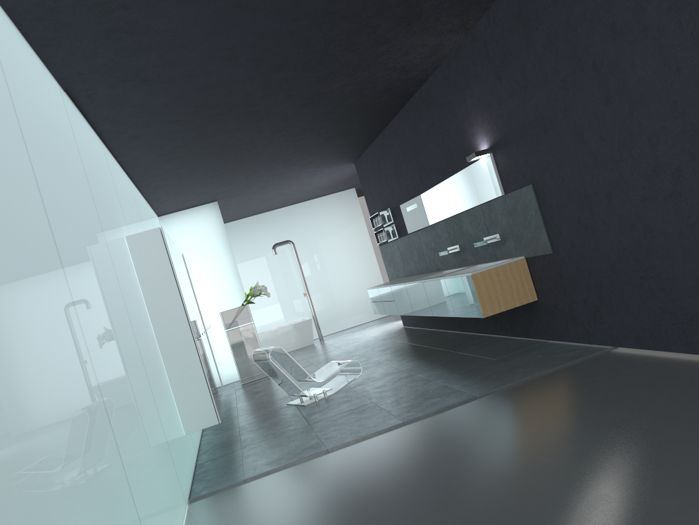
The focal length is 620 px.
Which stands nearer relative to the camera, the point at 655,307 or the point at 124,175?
the point at 655,307

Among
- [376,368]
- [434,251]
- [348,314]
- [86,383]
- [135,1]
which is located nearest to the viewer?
[86,383]

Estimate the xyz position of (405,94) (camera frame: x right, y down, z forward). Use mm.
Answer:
(835, -2485, 9310)

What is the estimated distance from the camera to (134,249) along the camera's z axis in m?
6.67

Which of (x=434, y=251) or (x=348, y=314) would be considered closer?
(x=434, y=251)

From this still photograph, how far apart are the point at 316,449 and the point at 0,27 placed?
4.21m

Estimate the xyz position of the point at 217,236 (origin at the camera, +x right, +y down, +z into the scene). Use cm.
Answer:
(-280, -55, 1322)

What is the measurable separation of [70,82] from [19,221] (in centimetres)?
295

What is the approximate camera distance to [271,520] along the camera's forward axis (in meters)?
4.42

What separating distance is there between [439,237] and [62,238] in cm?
714

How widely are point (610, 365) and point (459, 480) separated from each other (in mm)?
2436

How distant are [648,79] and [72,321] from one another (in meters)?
4.46

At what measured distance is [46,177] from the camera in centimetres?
381

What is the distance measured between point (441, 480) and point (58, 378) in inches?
101

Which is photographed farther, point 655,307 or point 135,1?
point 655,307

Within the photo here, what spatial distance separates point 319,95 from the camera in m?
8.02

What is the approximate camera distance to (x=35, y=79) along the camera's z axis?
441 cm

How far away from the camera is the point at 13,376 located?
7.45ft

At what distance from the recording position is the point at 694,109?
453 centimetres

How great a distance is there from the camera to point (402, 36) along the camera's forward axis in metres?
6.80

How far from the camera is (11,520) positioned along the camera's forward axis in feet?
6.22

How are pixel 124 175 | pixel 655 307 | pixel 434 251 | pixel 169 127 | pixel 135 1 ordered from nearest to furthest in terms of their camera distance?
pixel 135 1 → pixel 655 307 → pixel 169 127 → pixel 124 175 → pixel 434 251

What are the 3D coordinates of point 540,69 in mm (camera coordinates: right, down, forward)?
(1884, -1904, 6205)
